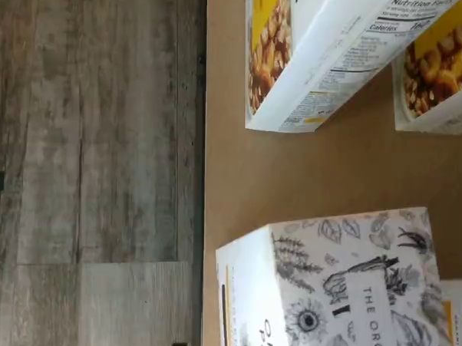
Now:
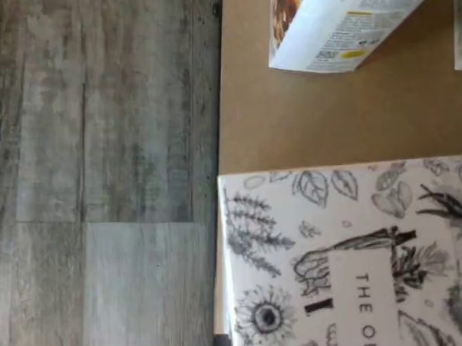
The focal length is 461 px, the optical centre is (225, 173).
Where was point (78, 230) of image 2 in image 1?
[74, 271]
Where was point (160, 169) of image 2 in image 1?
[148, 215]
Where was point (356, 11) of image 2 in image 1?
[316, 91]
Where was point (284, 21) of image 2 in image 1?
[259, 95]
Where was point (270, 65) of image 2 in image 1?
[246, 127]
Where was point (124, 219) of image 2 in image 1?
[116, 260]
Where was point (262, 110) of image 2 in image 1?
[241, 164]
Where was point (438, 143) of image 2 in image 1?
[384, 190]
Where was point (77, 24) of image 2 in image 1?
[75, 89]
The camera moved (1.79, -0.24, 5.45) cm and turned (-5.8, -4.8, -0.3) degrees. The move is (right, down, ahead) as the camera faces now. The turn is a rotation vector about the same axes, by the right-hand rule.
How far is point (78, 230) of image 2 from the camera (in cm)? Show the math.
Same point in image 1: (74, 271)
Lens distortion: small
Without the rotation = (74, 271) rotated by (5.8, 4.8, 0.3) degrees = (117, 221)
Shift in x = 117 - 78 = 39 px
Pixels from centre = 117 - 225 = -108 px
Depth = (focal length * move right - pixels from centre * move ahead) / shift = (461 * 1.79 - (-108) * 5.45) / 39 = (825.19 - (-588.6)) / 39 = 1413.79 / 39 = 36.3 cm
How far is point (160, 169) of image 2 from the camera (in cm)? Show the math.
Same point in image 1: (148, 215)
Lens distortion: small
Without the rotation = (148, 215) rotated by (5.8, 4.8, 0.3) degrees = (187, 168)
Shift in x = 187 - 160 = 27 px
Pixels from centre = 187 - 225 = -38 px
Depth = (focal length * move right - pixels from centre * move ahead) / shift = (461 * 1.79 - (-38) * 5.45) / 27 = (825.19 - (-207.1)) / 27 = 1032.29 / 27 = 38.2 cm
